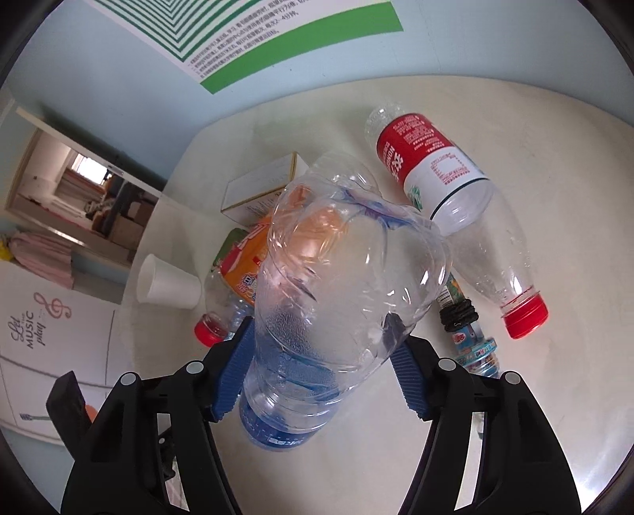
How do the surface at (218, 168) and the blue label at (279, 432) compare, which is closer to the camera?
Looks like the blue label at (279, 432).

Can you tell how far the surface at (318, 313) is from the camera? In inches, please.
I'd estimate 3.5 inches.

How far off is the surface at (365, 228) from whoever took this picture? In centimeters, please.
8.9 centimeters from the camera.

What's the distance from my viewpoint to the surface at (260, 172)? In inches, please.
Somewhere near 10.3 inches.

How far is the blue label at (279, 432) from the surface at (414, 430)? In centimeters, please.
Just about 10.7 centimeters.

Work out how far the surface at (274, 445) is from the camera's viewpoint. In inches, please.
Roughly 4.5 inches.

